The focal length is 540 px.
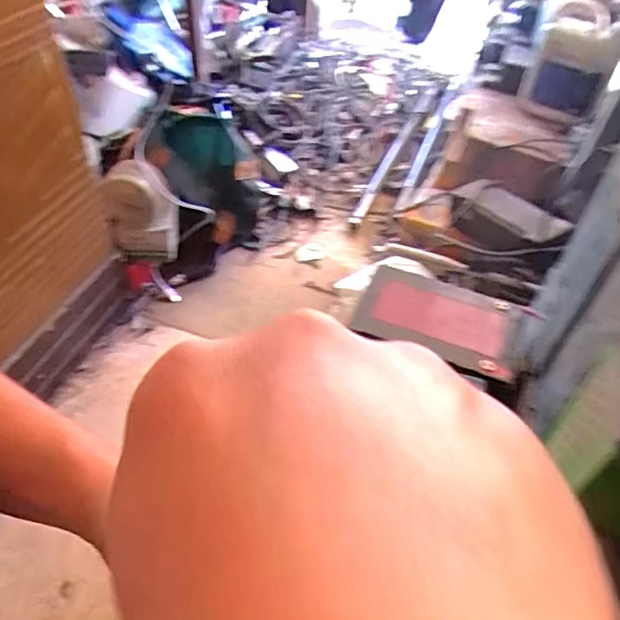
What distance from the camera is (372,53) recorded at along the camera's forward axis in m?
1.34

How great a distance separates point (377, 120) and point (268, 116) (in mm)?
284

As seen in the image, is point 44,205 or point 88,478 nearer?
point 88,478

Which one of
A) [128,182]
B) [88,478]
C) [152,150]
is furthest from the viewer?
[152,150]

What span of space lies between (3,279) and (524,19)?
2.931 feet

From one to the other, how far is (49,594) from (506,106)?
2.975ft

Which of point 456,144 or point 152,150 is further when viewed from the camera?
point 456,144

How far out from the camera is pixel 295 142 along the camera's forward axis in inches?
40.47

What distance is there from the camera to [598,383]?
31.5 cm

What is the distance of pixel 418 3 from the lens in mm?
1899

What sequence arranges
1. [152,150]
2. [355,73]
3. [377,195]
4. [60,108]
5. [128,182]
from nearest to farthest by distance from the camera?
[60,108], [128,182], [152,150], [377,195], [355,73]

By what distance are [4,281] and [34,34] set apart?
9.97 inches

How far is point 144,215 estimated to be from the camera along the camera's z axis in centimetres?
74.7

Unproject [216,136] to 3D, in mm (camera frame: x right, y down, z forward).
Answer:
(-138, -258, 802)

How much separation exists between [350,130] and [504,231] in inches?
19.41

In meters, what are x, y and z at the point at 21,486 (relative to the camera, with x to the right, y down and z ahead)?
(-0.145, 0.089, 0.272)

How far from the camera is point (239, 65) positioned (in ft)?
3.60

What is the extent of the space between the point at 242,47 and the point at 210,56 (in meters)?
0.07

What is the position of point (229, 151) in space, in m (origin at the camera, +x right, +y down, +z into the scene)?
(-0.124, -0.242, 0.826)

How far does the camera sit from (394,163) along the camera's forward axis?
1125mm

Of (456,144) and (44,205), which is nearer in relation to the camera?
(44,205)

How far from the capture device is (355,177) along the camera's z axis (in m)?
1.07

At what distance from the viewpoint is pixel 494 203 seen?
0.77 m
